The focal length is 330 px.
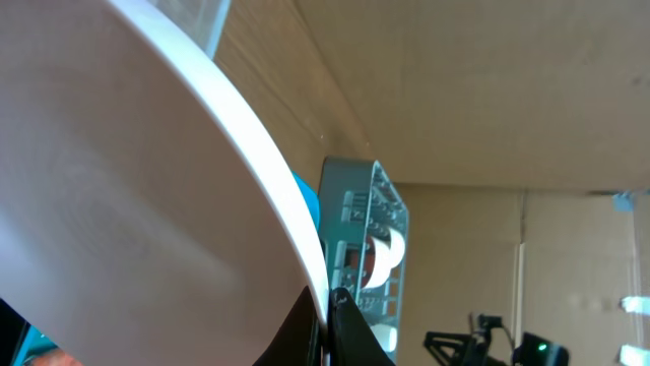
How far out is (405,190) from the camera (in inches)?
51.40

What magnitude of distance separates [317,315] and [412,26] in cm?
56.0

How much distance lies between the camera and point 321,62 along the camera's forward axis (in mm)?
627

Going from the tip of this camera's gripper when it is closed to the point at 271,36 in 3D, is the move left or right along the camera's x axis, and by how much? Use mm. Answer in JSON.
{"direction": "left", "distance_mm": 77}

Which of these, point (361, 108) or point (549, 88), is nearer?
point (549, 88)

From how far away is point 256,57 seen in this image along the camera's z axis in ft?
1.436

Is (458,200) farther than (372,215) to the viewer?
Yes

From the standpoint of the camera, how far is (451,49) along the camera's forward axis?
566 mm

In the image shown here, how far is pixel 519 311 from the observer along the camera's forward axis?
3.425 ft

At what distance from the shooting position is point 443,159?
38.69 inches

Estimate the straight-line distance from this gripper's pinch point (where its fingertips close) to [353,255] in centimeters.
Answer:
51.8

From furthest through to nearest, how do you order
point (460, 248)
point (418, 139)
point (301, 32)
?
1. point (460, 248)
2. point (418, 139)
3. point (301, 32)

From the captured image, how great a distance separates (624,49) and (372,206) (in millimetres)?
517

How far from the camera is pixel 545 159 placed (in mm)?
882

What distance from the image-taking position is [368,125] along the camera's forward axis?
2.843ft

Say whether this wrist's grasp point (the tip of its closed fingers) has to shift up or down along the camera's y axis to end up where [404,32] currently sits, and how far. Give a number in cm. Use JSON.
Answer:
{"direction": "up", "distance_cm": 28.7}

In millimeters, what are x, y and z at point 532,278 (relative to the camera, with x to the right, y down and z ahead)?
(669, 305, 1061)

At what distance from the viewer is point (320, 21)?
1.820 feet

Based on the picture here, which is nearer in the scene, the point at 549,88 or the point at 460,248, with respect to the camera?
the point at 549,88

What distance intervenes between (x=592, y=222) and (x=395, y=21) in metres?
0.990

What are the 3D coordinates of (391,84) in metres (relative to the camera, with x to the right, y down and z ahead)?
(0.135, -0.207, 0.687)

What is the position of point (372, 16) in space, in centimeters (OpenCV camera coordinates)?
(7.4, -26.9, 52.9)

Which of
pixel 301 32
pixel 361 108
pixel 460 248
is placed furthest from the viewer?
pixel 460 248

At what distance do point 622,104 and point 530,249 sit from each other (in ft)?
1.983

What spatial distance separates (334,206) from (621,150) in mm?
717

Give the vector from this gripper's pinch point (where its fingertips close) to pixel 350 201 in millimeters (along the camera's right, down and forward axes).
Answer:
(47, 0, 534)

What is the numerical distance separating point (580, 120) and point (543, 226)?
52.1cm
